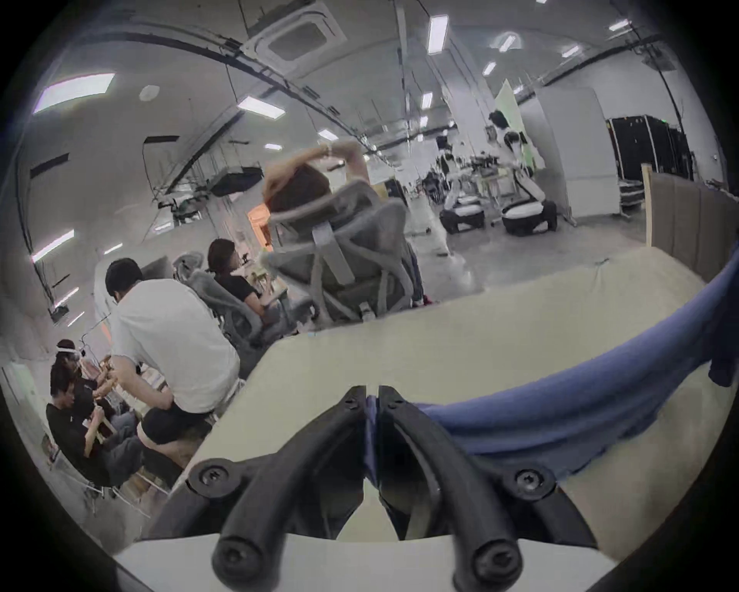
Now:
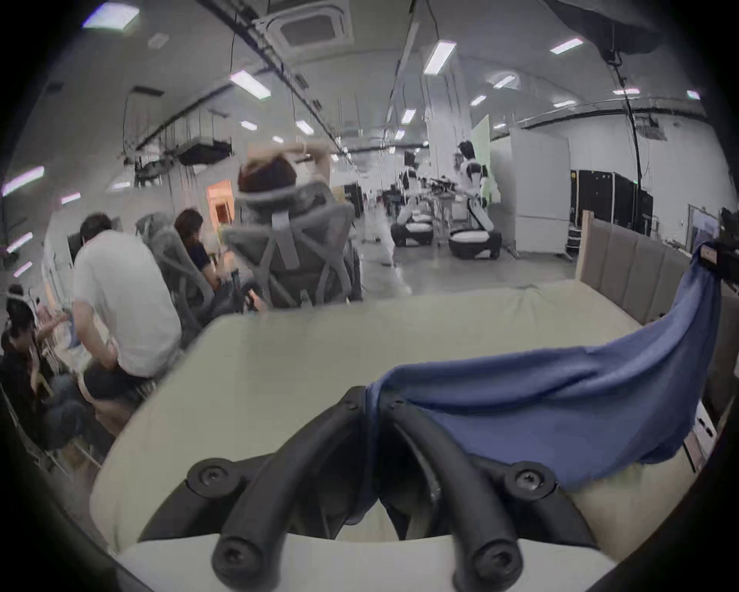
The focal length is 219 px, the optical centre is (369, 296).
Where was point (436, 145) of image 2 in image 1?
[464, 122]
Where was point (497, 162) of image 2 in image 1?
[530, 126]
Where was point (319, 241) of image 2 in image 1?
[371, 247]
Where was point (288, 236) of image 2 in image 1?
[335, 248]
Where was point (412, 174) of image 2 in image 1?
[449, 156]
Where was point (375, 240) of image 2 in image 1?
[425, 231]
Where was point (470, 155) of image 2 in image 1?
[503, 124]
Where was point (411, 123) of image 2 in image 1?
[432, 107]
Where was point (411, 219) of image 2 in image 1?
[458, 202]
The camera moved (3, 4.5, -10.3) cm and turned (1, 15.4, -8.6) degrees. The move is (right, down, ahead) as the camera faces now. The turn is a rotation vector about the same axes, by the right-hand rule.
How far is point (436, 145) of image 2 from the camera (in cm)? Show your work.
Same point in image 1: (464, 122)
Lens distortion: too large to triangulate
Estimated depth ~ 448.5 cm
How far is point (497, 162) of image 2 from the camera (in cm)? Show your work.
Same point in image 1: (530, 126)
Lens distortion: too large to triangulate
Estimated depth ~ 255.9 cm
